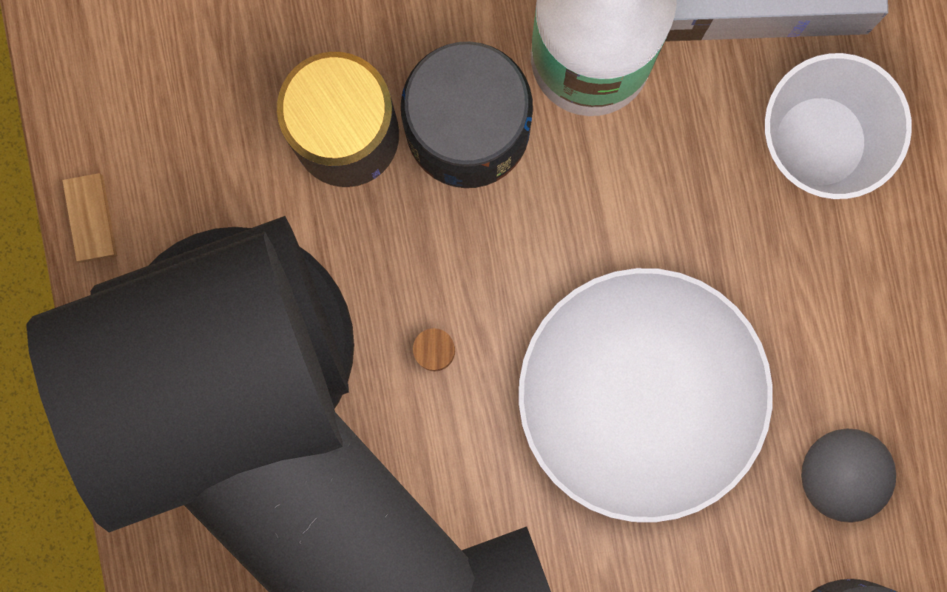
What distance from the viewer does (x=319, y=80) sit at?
1318 mm

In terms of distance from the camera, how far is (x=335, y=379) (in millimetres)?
1301

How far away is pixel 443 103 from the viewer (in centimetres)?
133.0

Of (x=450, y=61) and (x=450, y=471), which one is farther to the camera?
(x=450, y=471)

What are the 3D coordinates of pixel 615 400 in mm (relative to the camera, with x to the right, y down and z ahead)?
(88, 65, 1423)

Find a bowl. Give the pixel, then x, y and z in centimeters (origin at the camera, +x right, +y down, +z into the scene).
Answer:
[645, 395], at (10.6, 6.2, 142.4)

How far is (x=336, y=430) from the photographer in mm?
1086

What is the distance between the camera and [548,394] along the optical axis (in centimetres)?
141.1

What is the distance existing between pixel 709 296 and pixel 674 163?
0.312ft

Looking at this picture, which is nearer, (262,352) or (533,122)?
(262,352)

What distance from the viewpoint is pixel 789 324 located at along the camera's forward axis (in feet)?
4.69

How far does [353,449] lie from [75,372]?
0.473 ft

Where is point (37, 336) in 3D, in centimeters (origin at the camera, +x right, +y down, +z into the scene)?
(-20.1, 1.9, 106.0)

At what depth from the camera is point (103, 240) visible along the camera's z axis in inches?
56.00

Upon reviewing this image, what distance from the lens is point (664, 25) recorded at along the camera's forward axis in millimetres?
1246

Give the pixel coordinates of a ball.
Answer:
[848,475]

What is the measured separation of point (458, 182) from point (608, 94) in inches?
4.47

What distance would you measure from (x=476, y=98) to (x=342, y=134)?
8.1cm
